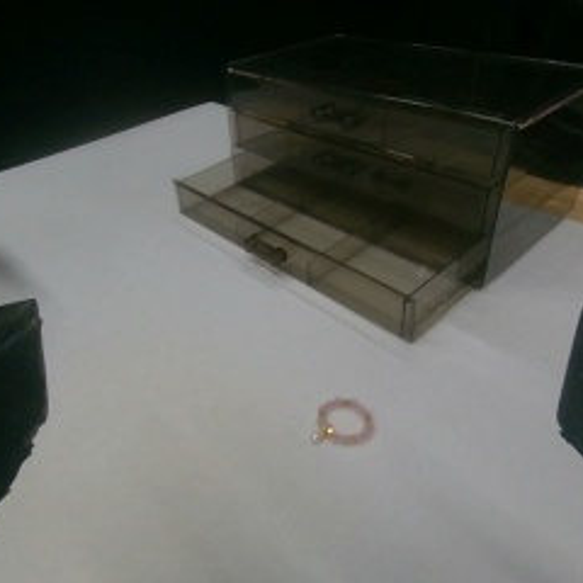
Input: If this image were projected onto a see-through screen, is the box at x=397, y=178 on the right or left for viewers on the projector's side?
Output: Right.
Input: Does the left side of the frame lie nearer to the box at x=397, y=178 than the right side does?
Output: No.
